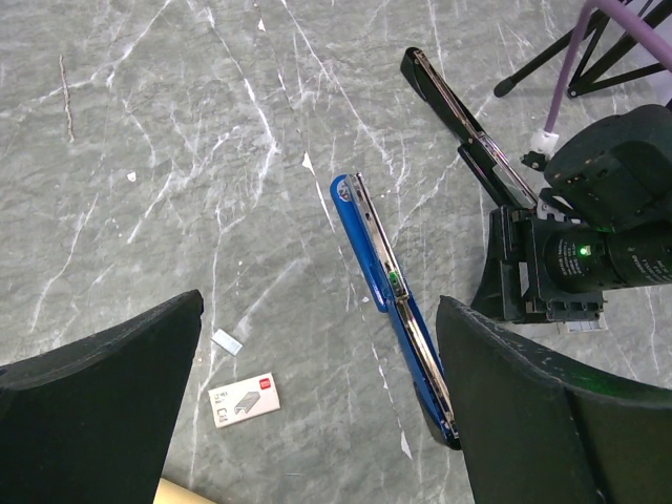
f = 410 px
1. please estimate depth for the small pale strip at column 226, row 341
14.5 inches.
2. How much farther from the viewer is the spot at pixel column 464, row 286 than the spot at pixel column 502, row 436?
14.0 inches.
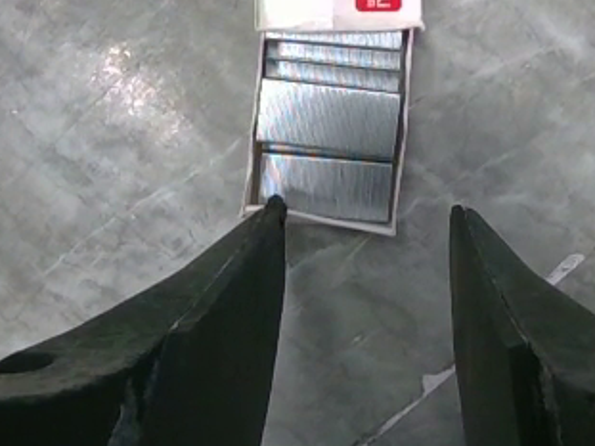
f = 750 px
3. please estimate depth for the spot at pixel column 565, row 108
5.9 inches.
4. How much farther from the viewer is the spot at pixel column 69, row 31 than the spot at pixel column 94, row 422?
3.7 inches.
